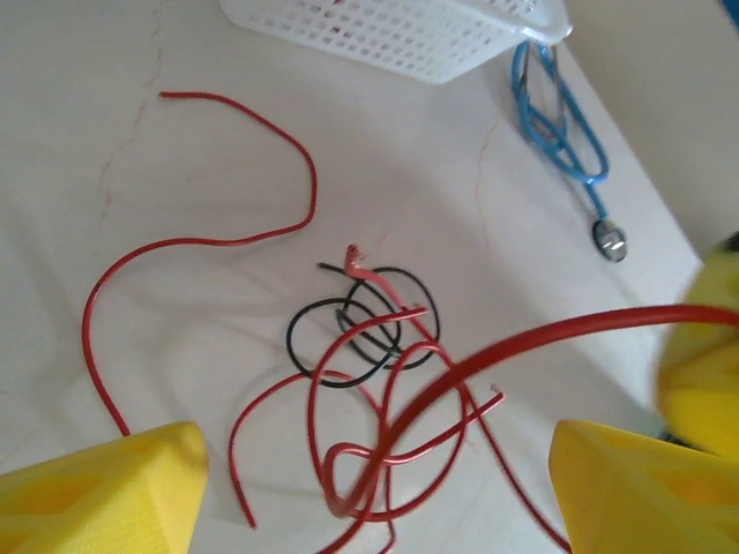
<question>how much left or right till im lined up with the blue stethoscope at pixel (547, 133)
No need to be exact. Spell it out.</question>
<answer>One hundred seventy-five millimetres to the right.</answer>
<question>How much does the wrist need to advance for the fingertips to be even with the blue stethoscope at pixel (547, 133)? No need to be exact. Spell it out.</question>
<answer>Four hundred six millimetres.</answer>
<question>Is the white perforated plastic basket at pixel (430, 40) rightward of where the gripper currently is?</question>
<answer>Yes.</answer>
<question>Report the white perforated plastic basket at pixel (430, 40)'s offset above or below the gripper's aim line in the gripper frame. No need to be exact. Spell it out.</question>
<answer>Eighty-four millimetres up.</answer>
